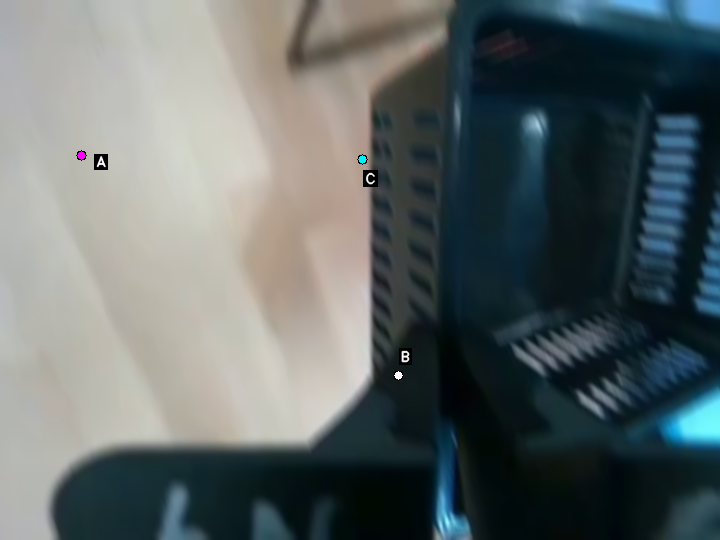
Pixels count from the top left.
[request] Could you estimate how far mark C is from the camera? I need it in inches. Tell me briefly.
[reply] From the lens, mark C is about 15 inches away.
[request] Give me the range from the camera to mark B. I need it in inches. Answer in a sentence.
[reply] The distance between the camera and mark B comes out to 3 inches.
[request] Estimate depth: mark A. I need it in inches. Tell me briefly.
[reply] The depth at mark A is 13 inches.
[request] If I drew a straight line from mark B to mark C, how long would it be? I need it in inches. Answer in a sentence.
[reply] The estimated distance from mark C to mark B is 13 inches.
